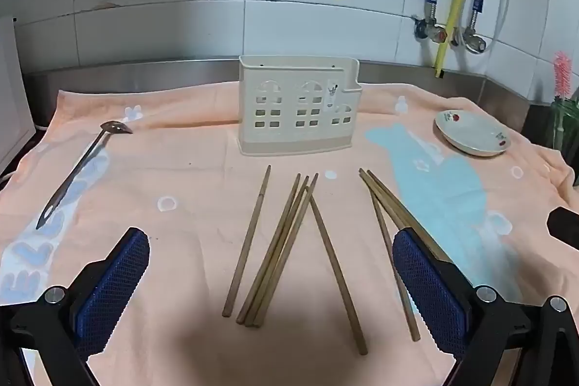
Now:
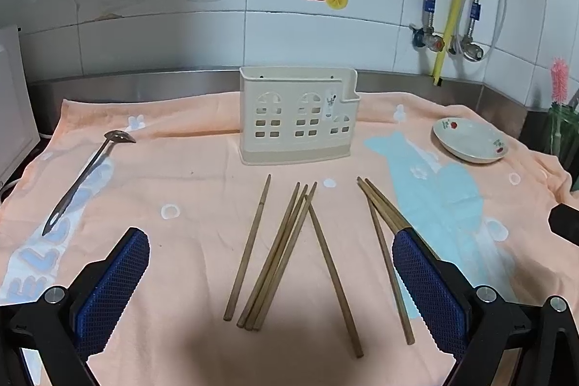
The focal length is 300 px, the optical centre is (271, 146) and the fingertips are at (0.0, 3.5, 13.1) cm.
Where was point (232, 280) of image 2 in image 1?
[231, 275]
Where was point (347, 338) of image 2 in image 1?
[350, 335]
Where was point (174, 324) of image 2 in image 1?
[171, 321]
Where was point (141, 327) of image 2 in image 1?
[137, 325]
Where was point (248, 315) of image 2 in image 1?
[248, 311]
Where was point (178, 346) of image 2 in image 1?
[175, 344]
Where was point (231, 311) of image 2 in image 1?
[230, 307]
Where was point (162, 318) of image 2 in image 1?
[158, 314]
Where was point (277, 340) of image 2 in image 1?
[277, 338]
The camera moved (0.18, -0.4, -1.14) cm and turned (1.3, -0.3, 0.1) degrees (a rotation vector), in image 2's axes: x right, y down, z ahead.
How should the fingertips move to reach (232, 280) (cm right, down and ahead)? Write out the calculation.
Same point in image 1: (231, 275)
Lens distortion: small
Corrected for the turn = (231, 275) rotated by (-1.3, 0.3, -0.1) degrees = (232, 283)
Shift in y = 283 - 280 = 3 px, too small to triangulate
Depth by eye: about 28.6 cm
Right of the camera: about -4.1 cm
Down from the camera: about 13.9 cm
From the fingertips = (right, down, depth) - fingertips = (-4.1, 13.9, 28.6) - (0.0, 3.5, 13.1) = (-4.1, 10.4, 15.5) cm
Would closing now pinch that exact spot? no
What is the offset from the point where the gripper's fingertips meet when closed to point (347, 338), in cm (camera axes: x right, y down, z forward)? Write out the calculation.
Same point in image 1: (350, 335)
Lens distortion: too large to triangulate
Depth by eye: about 23.0 cm
Right of the camera: about 7.0 cm
Down from the camera: about 17.8 cm
From the fingertips = (right, down, depth) - fingertips = (7.0, 17.8, 23.0) - (0.0, 3.5, 13.1) = (7.0, 14.3, 9.9) cm
Would closing now pinch that exact spot? no
